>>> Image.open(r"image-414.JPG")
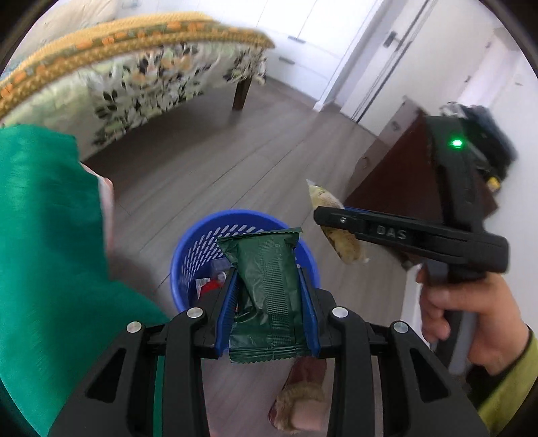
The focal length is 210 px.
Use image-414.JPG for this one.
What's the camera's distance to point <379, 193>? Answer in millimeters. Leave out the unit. 681
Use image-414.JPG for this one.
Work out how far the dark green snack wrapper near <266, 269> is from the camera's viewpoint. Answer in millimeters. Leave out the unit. 110
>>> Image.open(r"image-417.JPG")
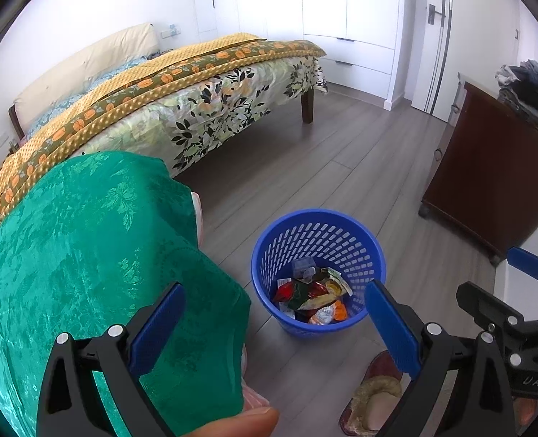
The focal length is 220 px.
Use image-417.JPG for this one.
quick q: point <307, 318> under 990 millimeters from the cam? Yes.
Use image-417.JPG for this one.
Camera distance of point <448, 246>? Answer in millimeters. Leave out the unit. 637
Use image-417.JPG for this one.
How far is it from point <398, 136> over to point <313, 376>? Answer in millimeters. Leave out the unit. 1326
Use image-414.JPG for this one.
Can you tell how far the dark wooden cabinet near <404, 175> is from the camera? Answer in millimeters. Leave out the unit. 578
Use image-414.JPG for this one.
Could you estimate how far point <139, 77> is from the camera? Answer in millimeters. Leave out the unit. 371
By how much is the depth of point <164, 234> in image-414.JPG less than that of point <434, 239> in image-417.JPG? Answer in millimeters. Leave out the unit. 103
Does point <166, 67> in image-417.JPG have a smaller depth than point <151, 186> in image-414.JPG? No.
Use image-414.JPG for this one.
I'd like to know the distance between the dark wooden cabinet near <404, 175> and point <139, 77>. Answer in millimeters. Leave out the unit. 877
